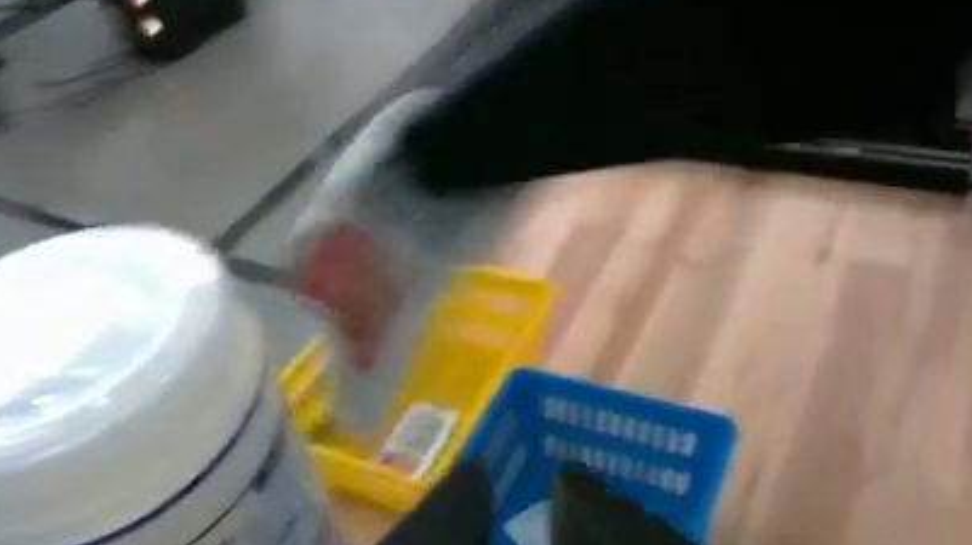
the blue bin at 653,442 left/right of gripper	right
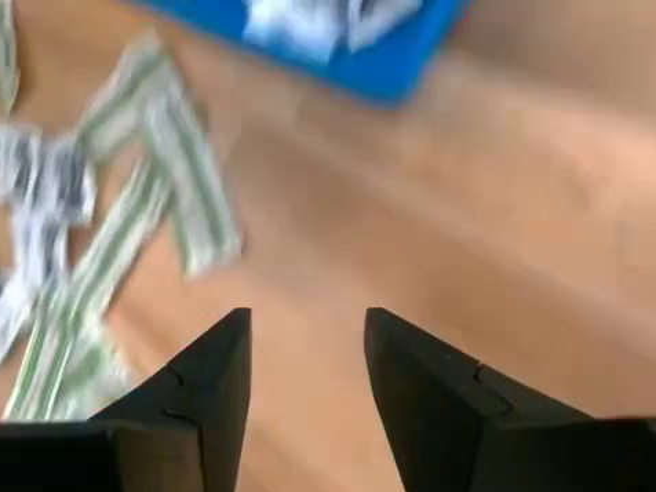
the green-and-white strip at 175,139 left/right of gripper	left
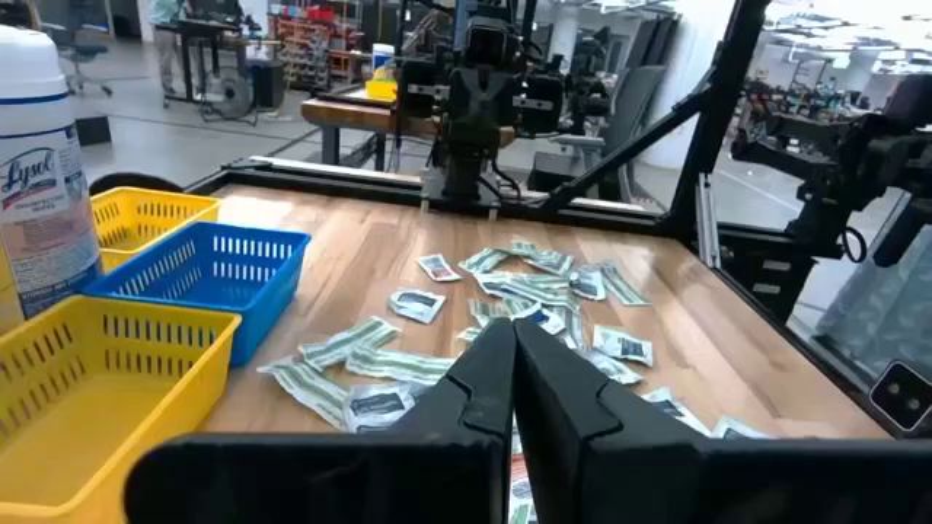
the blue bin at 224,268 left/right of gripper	left
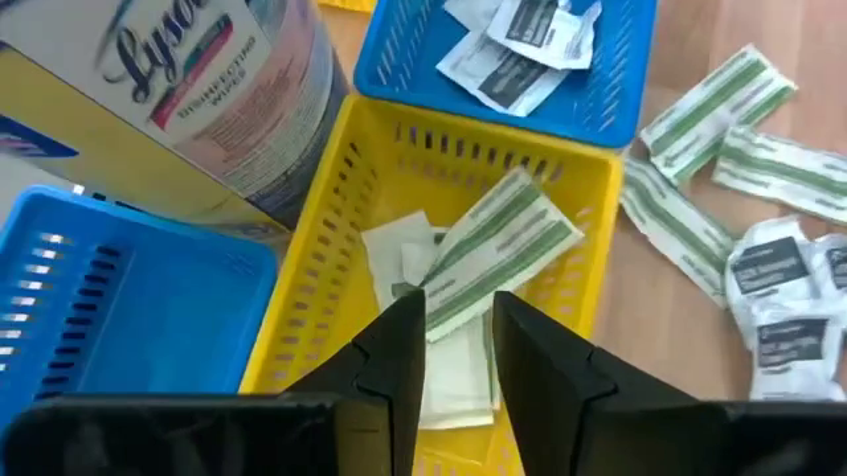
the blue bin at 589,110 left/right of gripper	right
